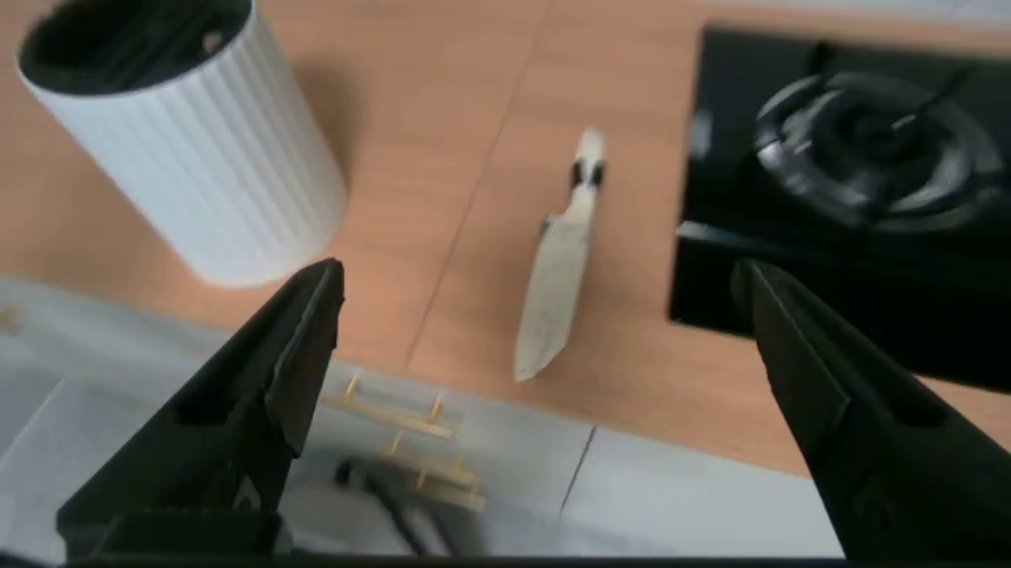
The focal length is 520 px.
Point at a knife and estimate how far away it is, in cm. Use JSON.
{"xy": [563, 276], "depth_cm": 43.1}
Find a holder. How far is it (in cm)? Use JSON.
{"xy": [180, 134], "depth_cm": 31.5}
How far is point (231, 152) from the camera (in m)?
0.343
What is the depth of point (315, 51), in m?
0.627
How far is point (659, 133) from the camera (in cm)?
52.4
